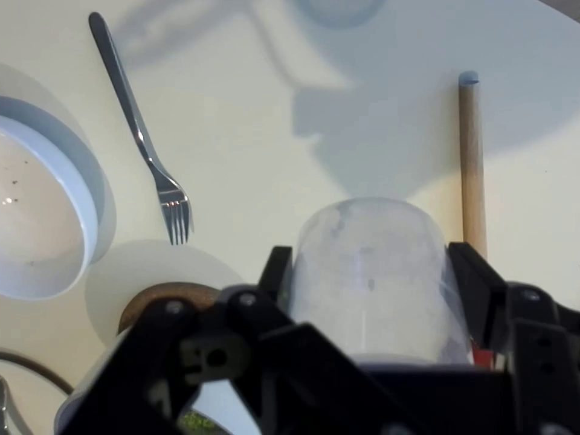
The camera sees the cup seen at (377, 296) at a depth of 145 mm.
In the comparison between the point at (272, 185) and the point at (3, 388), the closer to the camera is the point at (272, 185).
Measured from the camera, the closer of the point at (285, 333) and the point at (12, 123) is the point at (285, 333).
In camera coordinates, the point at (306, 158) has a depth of 357 mm.
